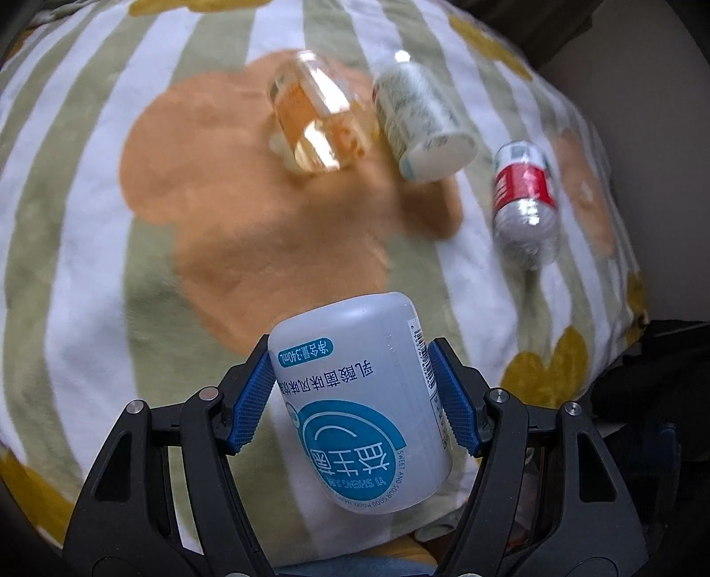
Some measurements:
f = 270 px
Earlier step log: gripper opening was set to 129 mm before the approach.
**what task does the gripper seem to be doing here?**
It seems to be picking up or moving a bottle over a bed-like surface.

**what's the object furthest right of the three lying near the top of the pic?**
It's a small clear bottle with a red label.

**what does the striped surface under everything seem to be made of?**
Soft printed fabric

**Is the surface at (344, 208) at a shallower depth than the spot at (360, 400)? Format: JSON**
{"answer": false}

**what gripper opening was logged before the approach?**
The gripper opening was set to 129 mm.

